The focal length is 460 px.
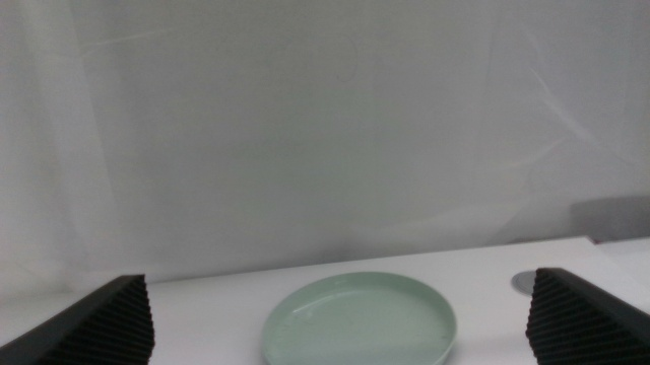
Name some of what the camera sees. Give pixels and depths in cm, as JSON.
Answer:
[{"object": "green bowl", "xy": [362, 323], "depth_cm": 46.5}]

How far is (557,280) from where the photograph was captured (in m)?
0.106

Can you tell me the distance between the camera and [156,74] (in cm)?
54.3

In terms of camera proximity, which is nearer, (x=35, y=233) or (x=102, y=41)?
(x=102, y=41)

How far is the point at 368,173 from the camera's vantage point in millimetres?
598

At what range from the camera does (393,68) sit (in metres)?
0.558

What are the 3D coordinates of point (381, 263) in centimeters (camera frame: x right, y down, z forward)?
(8.2, 10.1, 59.4)

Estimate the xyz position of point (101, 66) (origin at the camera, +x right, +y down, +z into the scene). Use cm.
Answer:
(-25.2, -13.8, 53.6)

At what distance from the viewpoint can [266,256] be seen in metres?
0.625

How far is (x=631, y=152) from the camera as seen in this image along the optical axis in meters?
0.627

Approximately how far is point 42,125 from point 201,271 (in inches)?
10.46

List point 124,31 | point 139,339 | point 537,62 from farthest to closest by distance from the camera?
point 537,62 > point 124,31 > point 139,339

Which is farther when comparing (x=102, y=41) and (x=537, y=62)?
(x=537, y=62)

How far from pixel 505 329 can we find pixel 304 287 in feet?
0.682

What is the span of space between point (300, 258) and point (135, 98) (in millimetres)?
292

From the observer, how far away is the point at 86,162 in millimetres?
569

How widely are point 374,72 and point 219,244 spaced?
300mm

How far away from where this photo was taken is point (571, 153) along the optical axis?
0.620m
